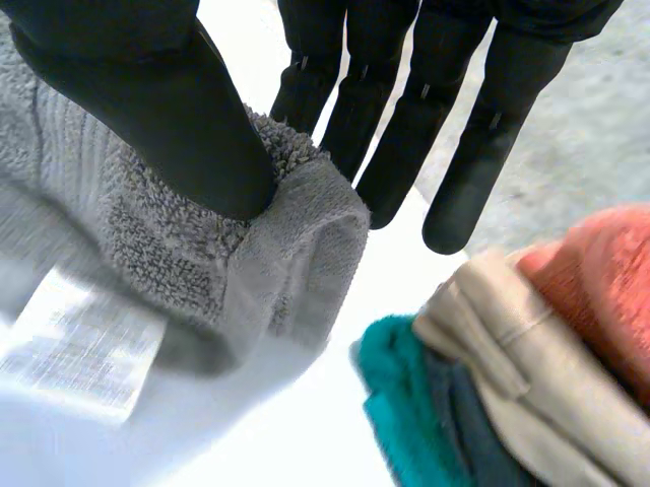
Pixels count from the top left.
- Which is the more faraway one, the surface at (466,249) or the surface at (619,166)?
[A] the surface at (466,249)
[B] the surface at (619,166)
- [A]
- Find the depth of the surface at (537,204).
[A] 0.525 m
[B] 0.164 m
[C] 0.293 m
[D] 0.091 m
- [A]
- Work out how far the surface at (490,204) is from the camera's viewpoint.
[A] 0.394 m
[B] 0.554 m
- [B]
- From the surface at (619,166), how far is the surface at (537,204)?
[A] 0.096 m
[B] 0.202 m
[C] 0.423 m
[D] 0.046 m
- [A]
